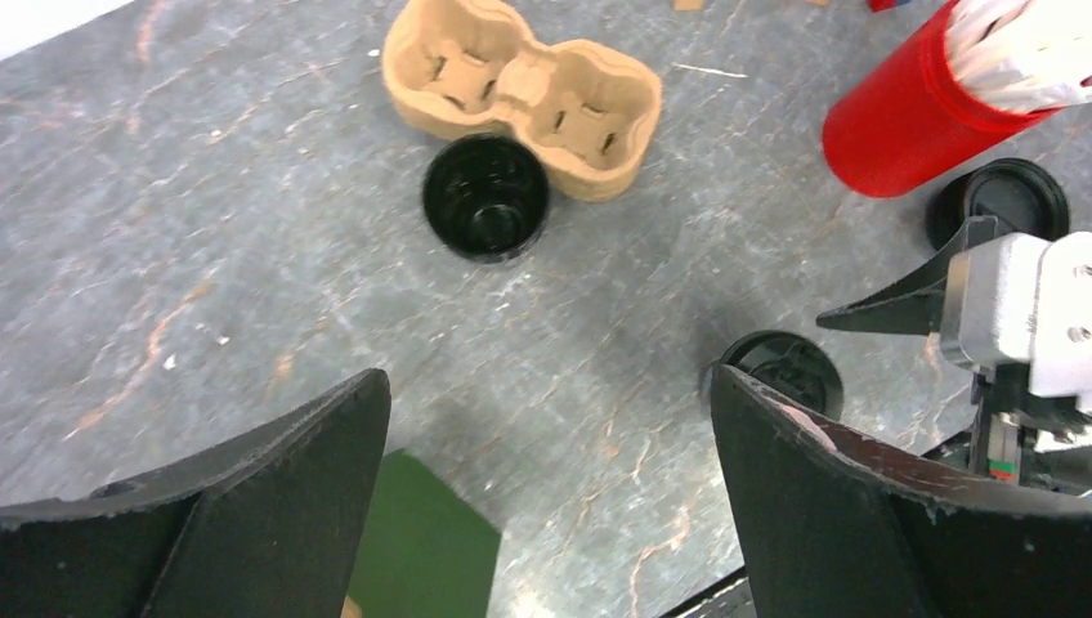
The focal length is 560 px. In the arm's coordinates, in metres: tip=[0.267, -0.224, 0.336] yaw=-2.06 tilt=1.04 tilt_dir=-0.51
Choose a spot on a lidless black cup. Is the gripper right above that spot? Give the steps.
Lidless black cup: at (486, 197)
Spot straight below the gripper: (542, 394)
Gap right in the picture ≈ -0.046 m
Gap up in the picture ≈ 0.158 m
Picture right, in the arm's axes = (cos(yaw), sin(yaw)) = (cos(-2.06), sin(-2.06)) = (-0.470, -0.883)
Picture up, in the arm's axes = (-sin(yaw), cos(yaw)) = (0.883, -0.470)
Move = gap right × picture right + gap up × picture up = -0.046 × (-0.470, -0.883) + 0.158 × (0.883, -0.470) = (0.161, -0.034) m
New position = tip + move = (0.267, -0.224) + (0.161, -0.034) = (0.428, -0.258) m
Length of the move = √(0.161² + (-0.034)²) = 0.165 m
Lined up (within 0.02 m)? 0.165 ≥ 0.02, so no
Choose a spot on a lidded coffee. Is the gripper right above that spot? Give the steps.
Lidded coffee: at (782, 374)
Spot straight below the gripper: (542, 394)
Gap right in the picture ≈ 0.162 m
Gap up in the picture ≈ 0.010 m
Picture right, in the arm's axes = (cos(yaw), sin(yaw)) = (cos(-2.06), sin(-2.06)) = (-0.470, -0.883)
Picture up, in the arm's axes = (-sin(yaw), cos(yaw)) = (0.883, -0.470)
Move = gap right × picture right + gap up × picture up = 0.162 × (-0.470, -0.883) + 0.010 × (0.883, -0.470) = (-0.067, -0.148) m
New position = tip + move = (0.267, -0.224) + (-0.067, -0.148) = (0.200, -0.372) m
Length of the move = √((-0.067)² + (-0.148)²) = 0.162 m
Lined up (within 0.02 m)? 0.162 ≥ 0.02, so no
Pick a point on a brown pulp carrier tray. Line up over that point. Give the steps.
Brown pulp carrier tray: at (520, 95)
Spot straight below the gripper: (542, 394)
Gap right in the picture ≈ -0.015 m
Gap up in the picture ≈ 0.221 m
Picture right, in the arm's axes = (cos(yaw), sin(yaw)) = (cos(-2.06), sin(-2.06)) = (-0.470, -0.883)
Picture up, in the arm's axes = (-sin(yaw), cos(yaw)) = (0.883, -0.470)
Move = gap right × picture right + gap up × picture up = -0.015 × (-0.470, -0.883) + 0.221 × (0.883, -0.470) = (0.202, -0.091) m
New position = tip + move = (0.267, -0.224) + (0.202, -0.091) = (0.469, -0.315) m
Length of the move = √(0.202² + (-0.091)²) = 0.222 m
Lined up before the move (within 0.02 m)? 0.222 ≥ 0.02, so no
